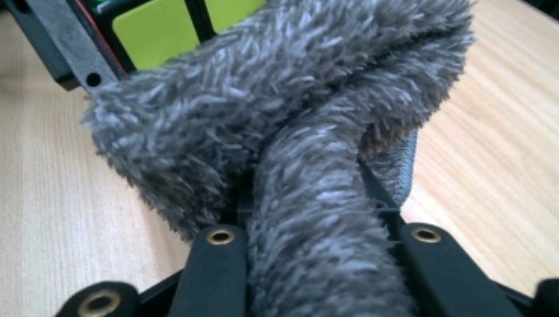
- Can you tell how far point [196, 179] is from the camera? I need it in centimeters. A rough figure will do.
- 9 cm.
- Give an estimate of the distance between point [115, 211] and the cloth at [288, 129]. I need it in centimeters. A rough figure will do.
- 15 cm.
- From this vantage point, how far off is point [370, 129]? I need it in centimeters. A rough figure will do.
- 10 cm.
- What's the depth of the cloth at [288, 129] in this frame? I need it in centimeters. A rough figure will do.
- 9 cm.
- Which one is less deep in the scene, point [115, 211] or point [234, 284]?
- Point [234, 284].
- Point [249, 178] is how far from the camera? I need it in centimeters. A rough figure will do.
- 9 cm.
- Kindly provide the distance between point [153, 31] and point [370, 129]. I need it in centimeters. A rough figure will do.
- 7 cm.
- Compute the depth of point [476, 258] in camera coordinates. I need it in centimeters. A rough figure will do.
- 20 cm.
